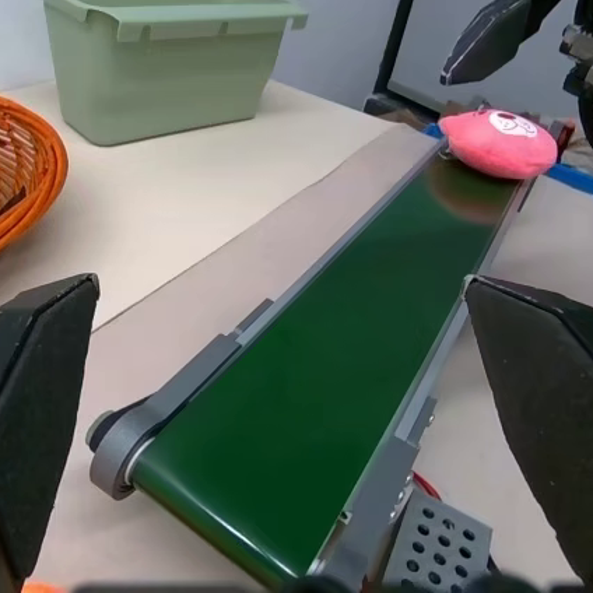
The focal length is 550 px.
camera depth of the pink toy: 47.5 centimetres
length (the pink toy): 10.5 centimetres
